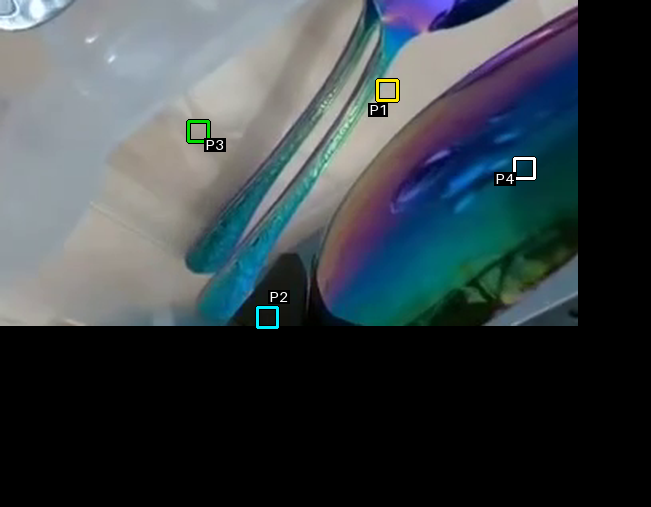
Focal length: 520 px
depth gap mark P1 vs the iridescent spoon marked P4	131 millimetres
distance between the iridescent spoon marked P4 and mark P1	134 millimetres
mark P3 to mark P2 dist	113 millimetres
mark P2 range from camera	75 millimetres
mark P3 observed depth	179 millimetres
